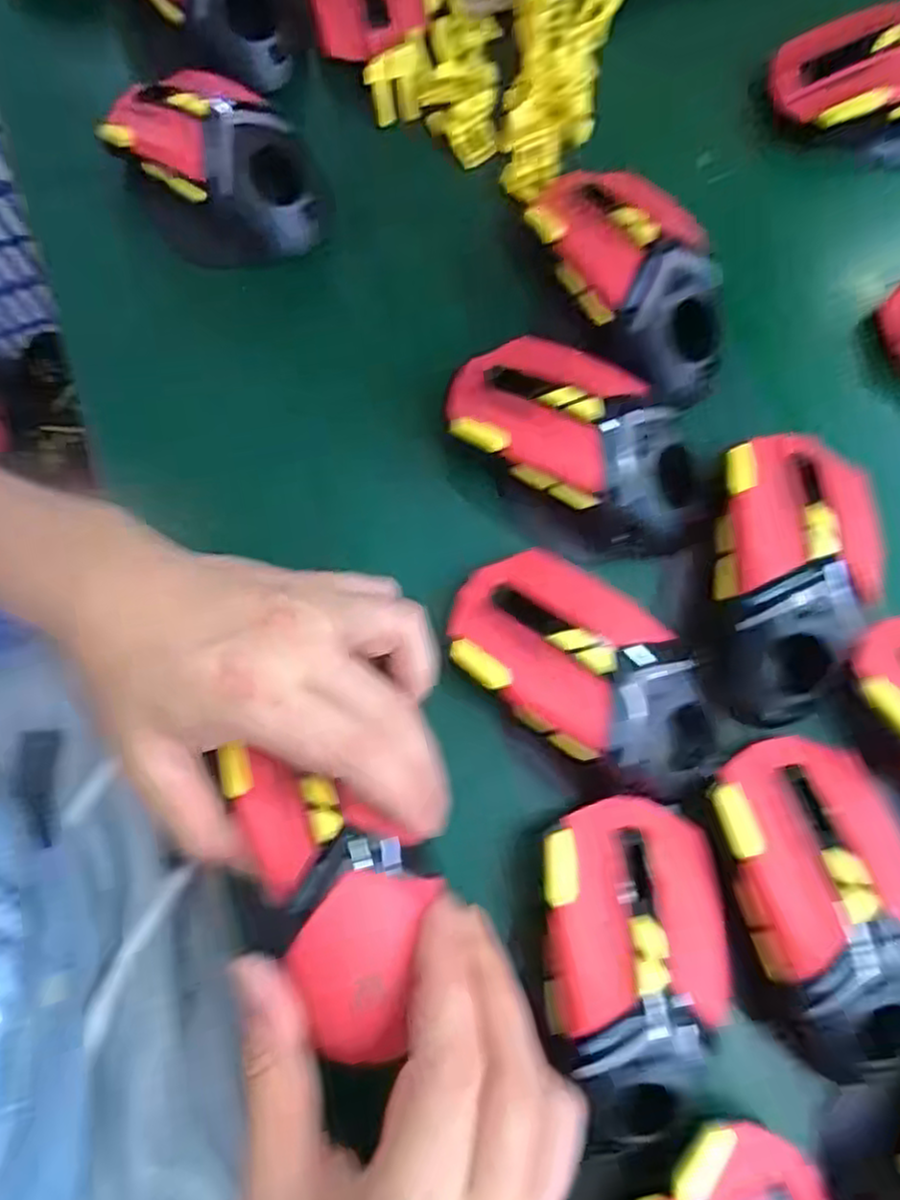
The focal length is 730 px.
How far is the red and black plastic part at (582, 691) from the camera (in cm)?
28.5
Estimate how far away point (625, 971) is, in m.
0.24
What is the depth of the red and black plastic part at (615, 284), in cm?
32.5
